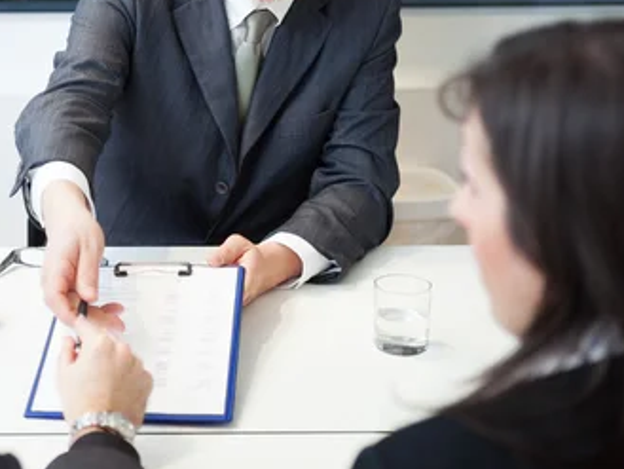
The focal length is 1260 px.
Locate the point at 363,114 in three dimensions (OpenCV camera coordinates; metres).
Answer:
(0.10, -0.22, 2.36)

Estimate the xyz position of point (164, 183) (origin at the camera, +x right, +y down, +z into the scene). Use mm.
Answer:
(-283, -98, 2405)

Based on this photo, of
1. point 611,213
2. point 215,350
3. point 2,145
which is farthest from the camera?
point 2,145

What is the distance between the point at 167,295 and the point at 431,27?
187cm

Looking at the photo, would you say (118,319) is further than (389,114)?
No

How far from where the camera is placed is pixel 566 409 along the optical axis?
3.11 feet

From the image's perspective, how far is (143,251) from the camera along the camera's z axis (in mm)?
2053

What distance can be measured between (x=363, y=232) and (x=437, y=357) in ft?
1.37

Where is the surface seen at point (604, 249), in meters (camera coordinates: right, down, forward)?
(0.21, 0.01, 0.93)

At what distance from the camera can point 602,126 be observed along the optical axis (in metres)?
0.92

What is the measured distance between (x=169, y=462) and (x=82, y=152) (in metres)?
0.74

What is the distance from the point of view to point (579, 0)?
3.63 m

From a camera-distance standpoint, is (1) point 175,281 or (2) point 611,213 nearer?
(2) point 611,213

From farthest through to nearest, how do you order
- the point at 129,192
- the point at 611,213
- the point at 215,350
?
the point at 129,192 > the point at 215,350 > the point at 611,213

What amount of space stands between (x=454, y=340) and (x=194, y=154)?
0.77m

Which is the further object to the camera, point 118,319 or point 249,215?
point 249,215

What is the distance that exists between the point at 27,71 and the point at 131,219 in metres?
1.06

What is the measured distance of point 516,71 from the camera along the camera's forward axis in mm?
963

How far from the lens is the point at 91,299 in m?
1.69

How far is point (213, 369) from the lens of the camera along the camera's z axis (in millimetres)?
1627

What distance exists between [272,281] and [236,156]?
0.48 metres

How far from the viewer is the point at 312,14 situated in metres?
2.38

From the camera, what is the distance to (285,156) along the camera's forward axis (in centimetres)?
237
